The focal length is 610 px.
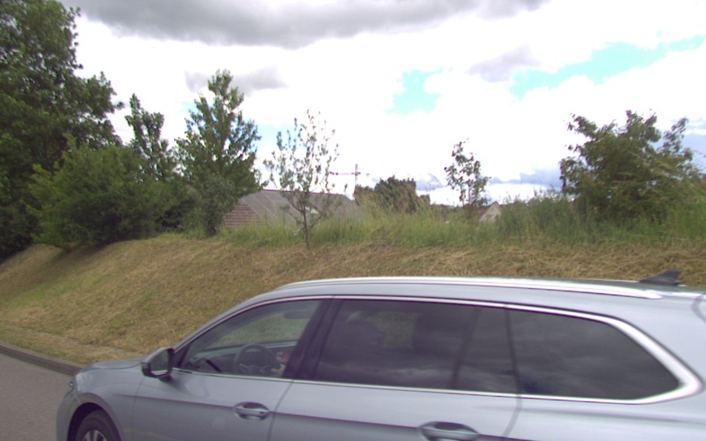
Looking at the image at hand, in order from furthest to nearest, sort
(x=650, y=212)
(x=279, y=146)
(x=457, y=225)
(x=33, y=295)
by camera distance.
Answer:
1. (x=33, y=295)
2. (x=279, y=146)
3. (x=457, y=225)
4. (x=650, y=212)

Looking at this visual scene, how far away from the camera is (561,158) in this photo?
9300 millimetres

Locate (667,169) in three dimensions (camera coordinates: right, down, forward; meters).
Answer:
(4.01, -0.61, 8.04)

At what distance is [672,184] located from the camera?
8.64 metres

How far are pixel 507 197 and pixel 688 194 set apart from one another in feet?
7.82

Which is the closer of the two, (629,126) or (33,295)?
(629,126)

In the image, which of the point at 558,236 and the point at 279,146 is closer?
the point at 558,236

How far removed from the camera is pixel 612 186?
9.08m

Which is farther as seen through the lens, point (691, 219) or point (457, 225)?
point (457, 225)

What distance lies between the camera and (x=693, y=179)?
9.13 m

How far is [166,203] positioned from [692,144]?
20415 millimetres

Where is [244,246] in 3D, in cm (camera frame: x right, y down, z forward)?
(-250, 59, 1381)

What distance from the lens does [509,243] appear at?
896 centimetres

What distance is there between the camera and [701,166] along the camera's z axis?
27.3 ft

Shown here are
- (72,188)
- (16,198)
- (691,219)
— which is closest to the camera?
(691,219)

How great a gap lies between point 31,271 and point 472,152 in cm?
1951

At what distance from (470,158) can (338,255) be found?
291cm

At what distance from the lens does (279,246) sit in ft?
43.1

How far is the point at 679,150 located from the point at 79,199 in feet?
60.1

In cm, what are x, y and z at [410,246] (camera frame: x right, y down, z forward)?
(95, 44, 1025)

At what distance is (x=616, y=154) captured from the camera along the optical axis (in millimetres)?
8831

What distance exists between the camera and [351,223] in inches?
513

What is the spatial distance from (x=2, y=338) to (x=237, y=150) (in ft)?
28.1
